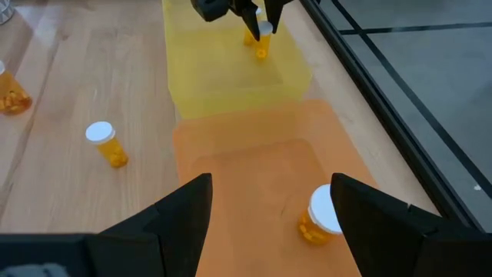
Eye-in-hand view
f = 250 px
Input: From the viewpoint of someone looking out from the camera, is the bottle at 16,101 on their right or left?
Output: Left
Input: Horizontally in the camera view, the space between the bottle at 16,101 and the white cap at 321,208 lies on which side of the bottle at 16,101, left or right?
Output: Right
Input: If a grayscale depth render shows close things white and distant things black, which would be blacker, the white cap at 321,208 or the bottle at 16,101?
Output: The bottle
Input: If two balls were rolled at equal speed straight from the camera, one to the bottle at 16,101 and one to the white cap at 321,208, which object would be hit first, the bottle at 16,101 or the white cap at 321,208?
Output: The white cap
